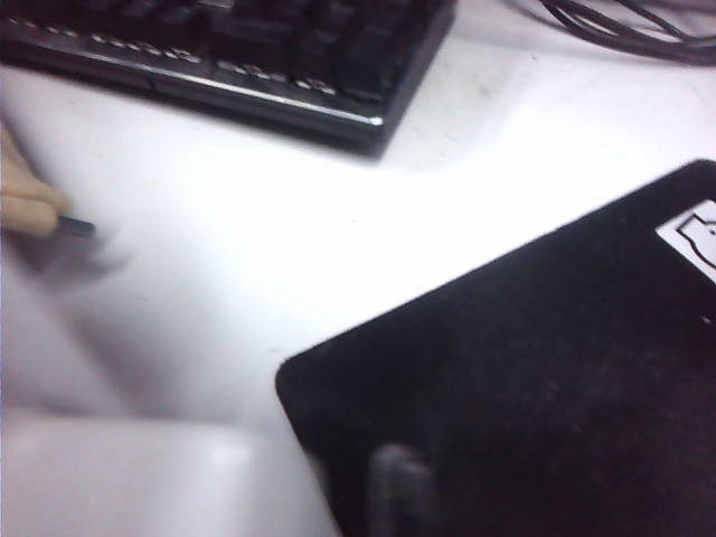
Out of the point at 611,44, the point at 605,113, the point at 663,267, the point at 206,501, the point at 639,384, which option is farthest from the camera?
the point at 611,44

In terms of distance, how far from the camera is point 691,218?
0.204 metres

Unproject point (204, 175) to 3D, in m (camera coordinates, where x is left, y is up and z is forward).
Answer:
(0.068, 0.039, 0.217)

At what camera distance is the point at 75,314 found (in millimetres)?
176

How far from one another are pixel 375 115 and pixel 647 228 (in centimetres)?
11.5

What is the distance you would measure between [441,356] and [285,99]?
116 millimetres

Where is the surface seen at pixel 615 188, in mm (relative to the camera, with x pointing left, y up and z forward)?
(-106, 33, 215)

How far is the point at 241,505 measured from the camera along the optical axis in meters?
0.139

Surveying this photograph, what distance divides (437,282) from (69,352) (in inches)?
4.97

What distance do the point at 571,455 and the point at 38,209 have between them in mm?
171

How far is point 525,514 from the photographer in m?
0.139

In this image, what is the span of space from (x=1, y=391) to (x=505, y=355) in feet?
0.525

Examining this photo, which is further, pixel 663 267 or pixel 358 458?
pixel 663 267

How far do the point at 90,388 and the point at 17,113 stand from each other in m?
0.158

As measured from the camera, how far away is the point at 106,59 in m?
0.223

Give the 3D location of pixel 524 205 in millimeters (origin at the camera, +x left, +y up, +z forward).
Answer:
(-66, 25, 209)

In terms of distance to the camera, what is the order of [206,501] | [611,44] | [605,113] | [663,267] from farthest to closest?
[611,44] > [605,113] > [663,267] > [206,501]

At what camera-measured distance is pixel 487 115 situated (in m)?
0.244

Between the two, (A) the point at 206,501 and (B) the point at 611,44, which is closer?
(A) the point at 206,501

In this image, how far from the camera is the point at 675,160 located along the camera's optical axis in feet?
0.743

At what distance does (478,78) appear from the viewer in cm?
26.2

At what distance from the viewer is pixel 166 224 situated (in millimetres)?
200
